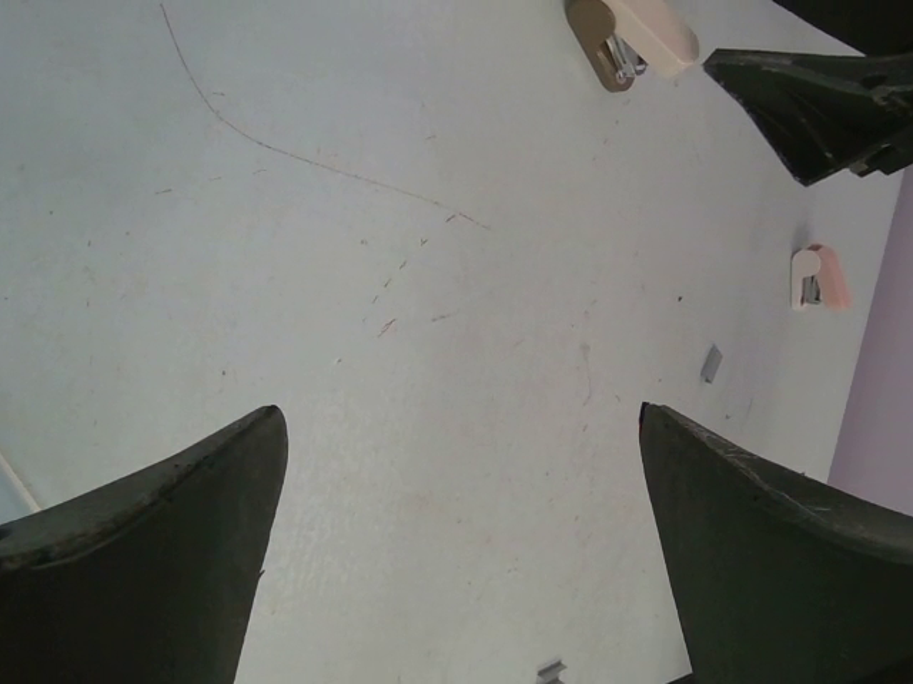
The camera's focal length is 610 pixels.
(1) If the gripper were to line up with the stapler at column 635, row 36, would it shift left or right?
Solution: Right.
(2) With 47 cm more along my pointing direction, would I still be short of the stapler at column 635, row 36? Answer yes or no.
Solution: No.
